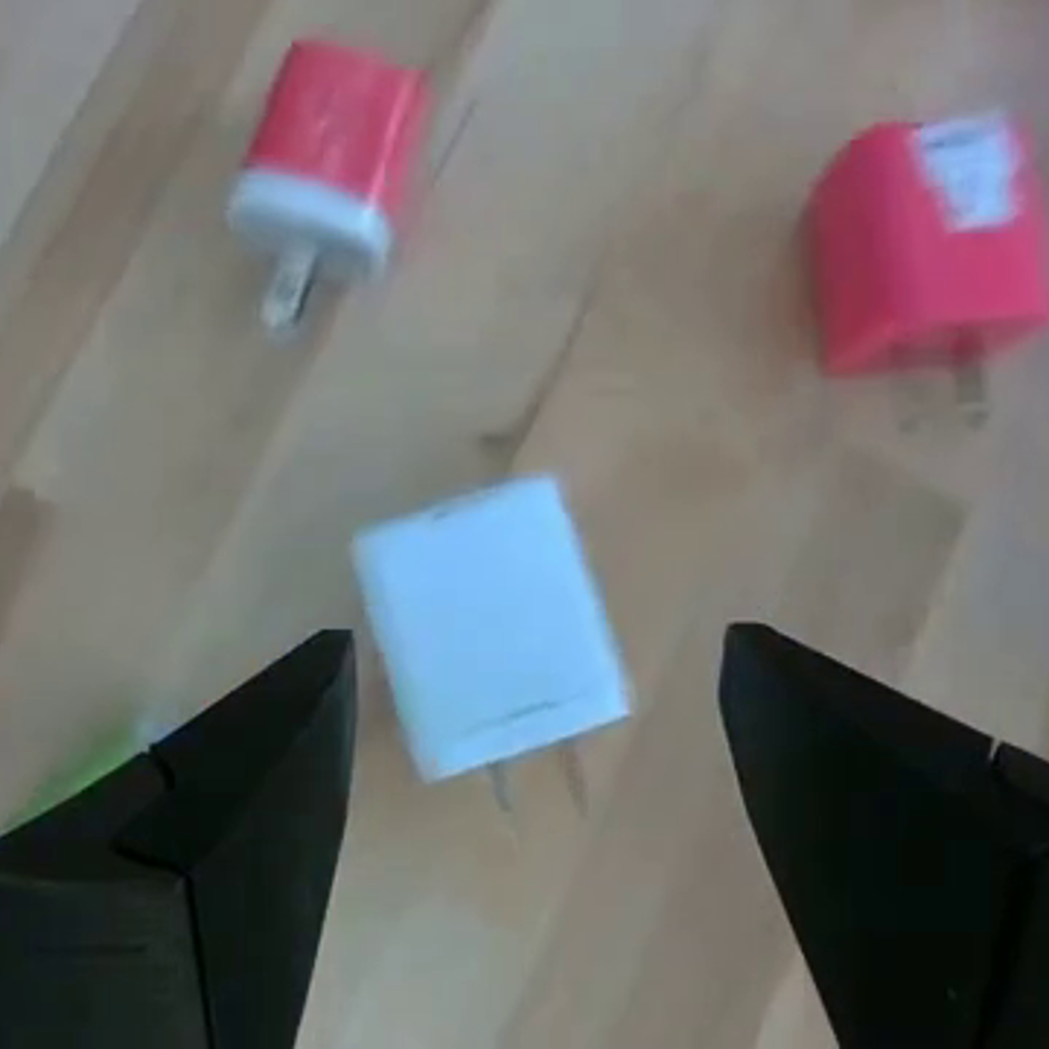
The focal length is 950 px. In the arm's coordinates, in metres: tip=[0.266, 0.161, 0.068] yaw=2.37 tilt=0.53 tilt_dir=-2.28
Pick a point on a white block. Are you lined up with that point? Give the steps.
White block: at (493, 636)
Where the gripper would land: (550, 686)
Gap right in the picture ≈ -0.009 m
Gap up in the picture ≈ 0.008 m
Picture right, in the arm's axes = (cos(yaw), sin(yaw)) = (cos(2.37), sin(2.37)) = (-0.717, 0.697)
Picture up, in the arm's axes = (-sin(yaw), cos(yaw)) = (-0.697, -0.717)
Move = gap right × picture right + gap up × picture up = -0.009 × (-0.717, 0.697) + 0.008 × (-0.697, -0.717) = (0.001, -0.012) m
Goal = tip + move = (0.266, 0.161) + (0.001, -0.012) = (0.267, 0.149) m
Distance to move = √(0.001² + (-0.012)²) = 0.012 m
Lined up (within 0.02 m)? 0.012 < 0.02, so yes
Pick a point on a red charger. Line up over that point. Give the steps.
Red charger: at (928, 208)
Where the gripper would land: (550, 686)
Gap right in the picture ≈ 0.068 m
Gap up in the picture ≈ 0.083 m
Picture right, in the arm's axes = (cos(yaw), sin(yaw)) = (cos(2.37), sin(2.37)) = (-0.717, 0.697)
Picture up, in the arm's axes = (-sin(yaw), cos(yaw)) = (-0.697, -0.717)
Move = gap right × picture right + gap up × picture up = 0.068 × (-0.717, 0.697) + 0.083 × (-0.697, -0.717) = (-0.107, -0.012) m
Goal = tip + move = (0.266, 0.161) + (-0.107, -0.012) = (0.159, 0.149) m
Distance to move = √((-0.107)² + (-0.012)²) = 0.108 m
Lined up before the move (within 0.02 m)? 0.108 ≥ 0.02, so no
